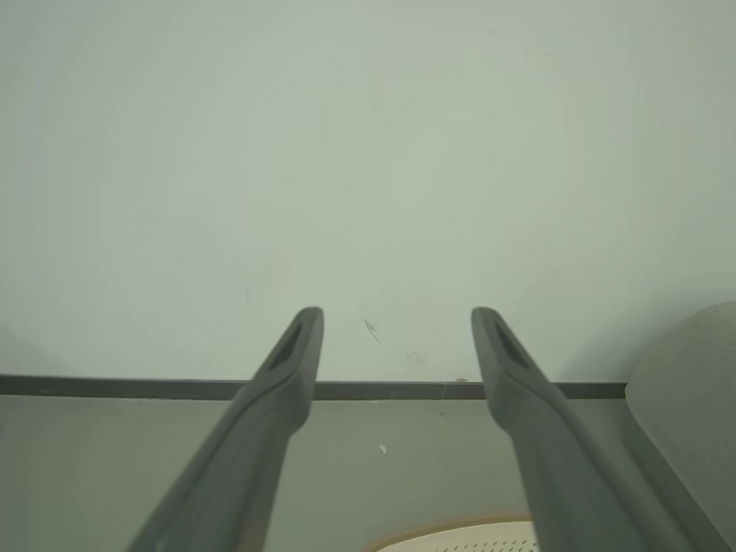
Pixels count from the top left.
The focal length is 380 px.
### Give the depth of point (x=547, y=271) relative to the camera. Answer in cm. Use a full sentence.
Relative to the camera, point (x=547, y=271) sits at a depth of 60.0 centimeters.

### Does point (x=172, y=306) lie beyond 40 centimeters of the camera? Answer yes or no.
Yes.

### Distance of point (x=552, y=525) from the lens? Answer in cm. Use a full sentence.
From the viewpoint of this photo, point (x=552, y=525) is 6.1 centimeters away.

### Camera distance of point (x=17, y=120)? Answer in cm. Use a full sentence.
From the lens, point (x=17, y=120) is about 46.0 centimeters away.

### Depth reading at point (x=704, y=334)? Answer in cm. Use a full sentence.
The range from the camera to point (x=704, y=334) is 49.4 centimeters.

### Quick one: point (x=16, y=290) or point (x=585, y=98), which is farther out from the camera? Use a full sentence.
Ranking point (x=585, y=98) and point (x=16, y=290) by depth, the farther comes out as point (x=16, y=290).

